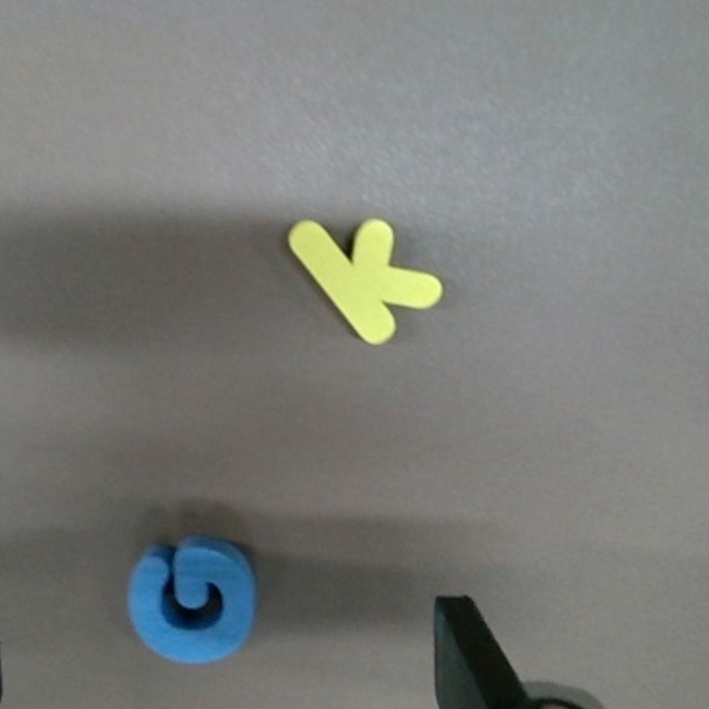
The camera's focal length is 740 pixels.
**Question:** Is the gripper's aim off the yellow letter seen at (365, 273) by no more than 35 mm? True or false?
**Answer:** false

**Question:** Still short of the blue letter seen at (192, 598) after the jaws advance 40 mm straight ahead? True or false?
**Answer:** false

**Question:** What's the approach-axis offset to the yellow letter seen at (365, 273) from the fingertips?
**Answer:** 0.017 m

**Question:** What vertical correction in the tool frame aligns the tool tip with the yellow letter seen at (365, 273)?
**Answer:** up by 0.074 m

